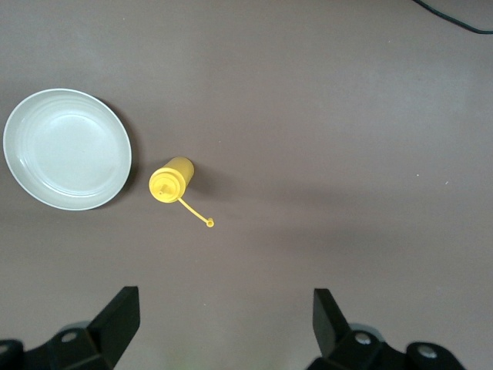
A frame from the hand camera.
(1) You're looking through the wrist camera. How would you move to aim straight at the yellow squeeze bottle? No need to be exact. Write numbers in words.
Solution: Nine centimetres to the left and four centimetres up.
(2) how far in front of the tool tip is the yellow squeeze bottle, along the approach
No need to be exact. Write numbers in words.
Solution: Twenty-two centimetres.
